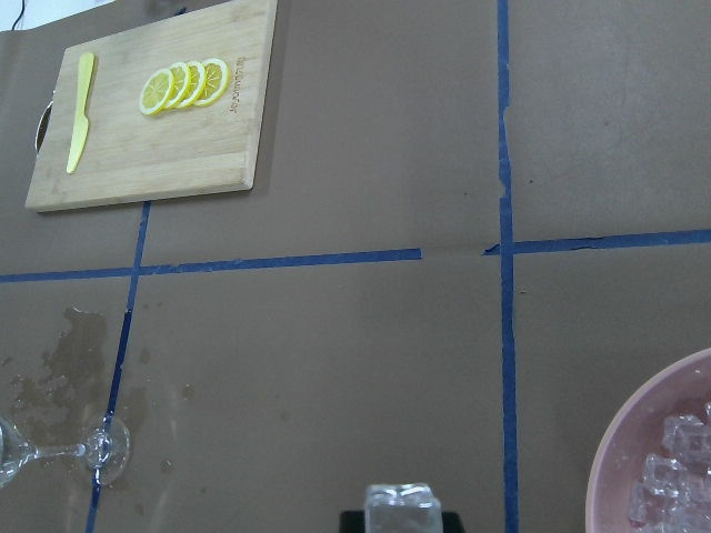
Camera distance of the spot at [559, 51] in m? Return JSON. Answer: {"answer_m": 0.454}
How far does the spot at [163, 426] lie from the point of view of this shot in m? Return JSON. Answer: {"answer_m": 0.499}
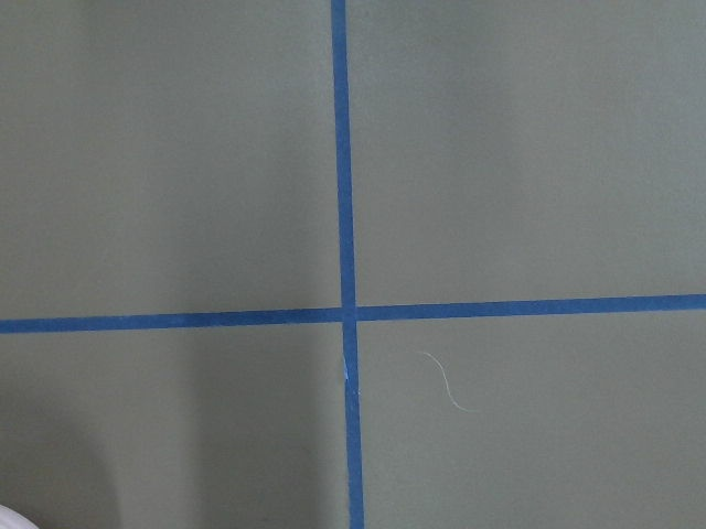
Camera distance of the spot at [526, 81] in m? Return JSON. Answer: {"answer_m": 0.362}
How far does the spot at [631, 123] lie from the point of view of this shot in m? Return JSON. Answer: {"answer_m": 0.357}
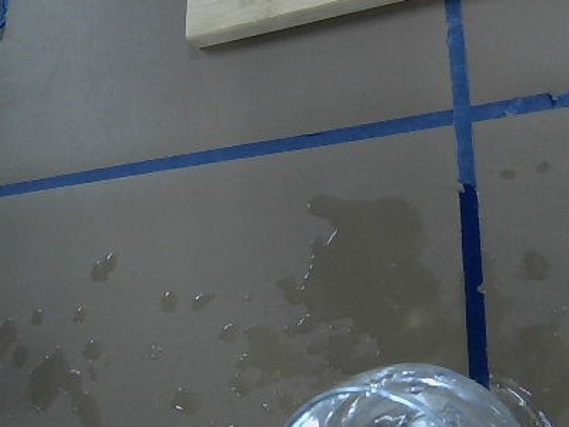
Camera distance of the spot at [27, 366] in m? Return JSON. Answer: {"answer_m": 0.494}
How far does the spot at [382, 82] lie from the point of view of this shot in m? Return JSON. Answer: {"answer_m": 0.421}
